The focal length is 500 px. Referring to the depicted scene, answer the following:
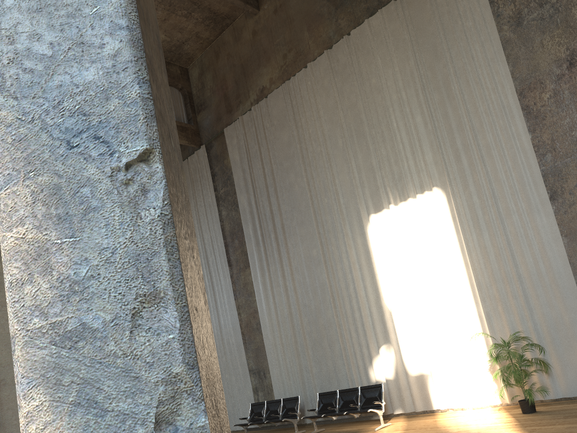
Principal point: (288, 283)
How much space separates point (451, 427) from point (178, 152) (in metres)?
8.19

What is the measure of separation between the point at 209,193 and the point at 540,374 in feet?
33.8

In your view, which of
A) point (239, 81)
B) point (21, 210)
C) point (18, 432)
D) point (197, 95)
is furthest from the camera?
point (197, 95)

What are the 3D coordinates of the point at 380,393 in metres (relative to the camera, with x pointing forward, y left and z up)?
(10.08, -1.86, -2.23)

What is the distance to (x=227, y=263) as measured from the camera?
14611 mm

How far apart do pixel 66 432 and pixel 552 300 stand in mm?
9162

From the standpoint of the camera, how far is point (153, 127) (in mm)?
968

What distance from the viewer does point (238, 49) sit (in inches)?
564

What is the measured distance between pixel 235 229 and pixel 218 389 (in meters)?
13.7

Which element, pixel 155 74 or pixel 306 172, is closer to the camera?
pixel 155 74

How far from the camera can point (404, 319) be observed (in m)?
10.6

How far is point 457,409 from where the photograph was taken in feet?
32.6

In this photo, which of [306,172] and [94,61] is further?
[306,172]

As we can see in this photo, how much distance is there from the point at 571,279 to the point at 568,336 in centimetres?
96

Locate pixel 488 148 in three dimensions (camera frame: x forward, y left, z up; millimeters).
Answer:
(9255, -3744, 2521)

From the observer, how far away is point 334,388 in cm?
1189

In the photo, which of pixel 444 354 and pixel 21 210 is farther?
pixel 444 354

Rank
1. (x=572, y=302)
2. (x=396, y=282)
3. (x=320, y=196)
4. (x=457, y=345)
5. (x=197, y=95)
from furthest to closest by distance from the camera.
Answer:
(x=197, y=95), (x=320, y=196), (x=396, y=282), (x=457, y=345), (x=572, y=302)

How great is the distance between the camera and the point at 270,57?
44.0 feet

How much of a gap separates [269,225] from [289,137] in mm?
2352

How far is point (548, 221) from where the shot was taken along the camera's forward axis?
28.2 ft

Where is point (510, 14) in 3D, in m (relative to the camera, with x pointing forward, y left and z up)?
(9.10, -4.09, 4.94)

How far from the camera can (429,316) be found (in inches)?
399
